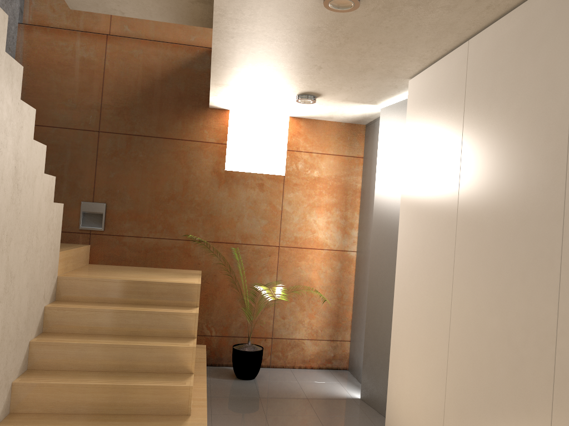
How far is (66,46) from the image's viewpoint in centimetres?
463

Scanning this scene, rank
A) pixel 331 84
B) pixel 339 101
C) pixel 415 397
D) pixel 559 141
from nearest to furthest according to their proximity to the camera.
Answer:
pixel 559 141, pixel 415 397, pixel 331 84, pixel 339 101

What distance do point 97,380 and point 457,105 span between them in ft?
8.84

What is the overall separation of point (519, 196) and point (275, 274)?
10.0ft

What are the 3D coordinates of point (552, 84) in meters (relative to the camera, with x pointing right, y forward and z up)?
(1.08, 1.99, 0.52)

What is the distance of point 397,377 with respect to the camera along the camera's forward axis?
10.7 ft

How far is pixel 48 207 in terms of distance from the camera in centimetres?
332

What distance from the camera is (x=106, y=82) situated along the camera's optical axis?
468 centimetres

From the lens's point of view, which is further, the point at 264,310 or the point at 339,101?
the point at 264,310

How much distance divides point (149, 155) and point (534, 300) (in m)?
3.70

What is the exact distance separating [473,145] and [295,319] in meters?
2.92

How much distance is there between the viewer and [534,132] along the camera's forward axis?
6.82 ft

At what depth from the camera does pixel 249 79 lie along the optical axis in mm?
3790

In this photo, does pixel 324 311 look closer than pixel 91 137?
No

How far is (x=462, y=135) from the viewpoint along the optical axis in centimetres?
267

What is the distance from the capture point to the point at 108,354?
3222 millimetres

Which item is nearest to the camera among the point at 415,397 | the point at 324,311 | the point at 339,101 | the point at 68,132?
the point at 415,397

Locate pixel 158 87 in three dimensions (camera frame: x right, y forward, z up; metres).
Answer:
(-1.22, 4.76, 1.21)

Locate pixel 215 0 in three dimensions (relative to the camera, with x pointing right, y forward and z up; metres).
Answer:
(-0.35, 2.47, 1.07)

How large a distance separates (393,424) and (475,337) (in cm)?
121

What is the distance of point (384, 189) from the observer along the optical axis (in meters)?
4.10

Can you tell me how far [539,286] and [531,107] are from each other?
0.76 m

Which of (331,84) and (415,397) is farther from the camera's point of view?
(331,84)
